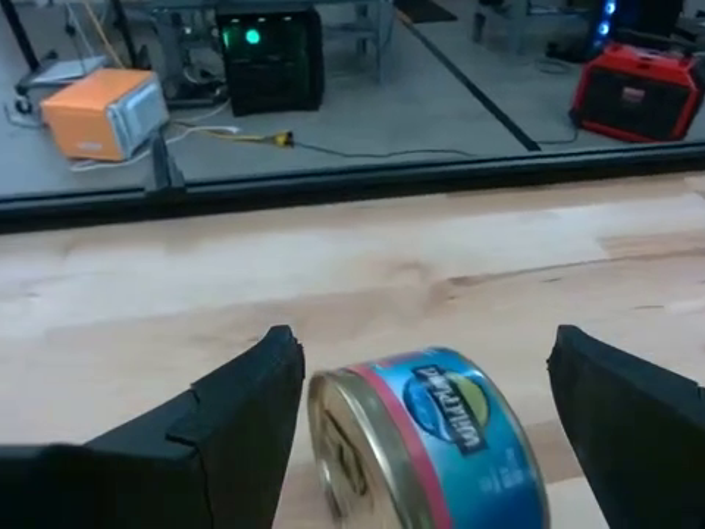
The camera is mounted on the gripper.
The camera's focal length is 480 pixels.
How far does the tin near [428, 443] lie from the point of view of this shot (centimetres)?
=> approx. 12.1 cm
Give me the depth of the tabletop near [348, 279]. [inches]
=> approx. 11.3 in
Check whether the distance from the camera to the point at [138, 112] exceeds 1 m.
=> yes
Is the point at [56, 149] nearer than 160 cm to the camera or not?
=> no
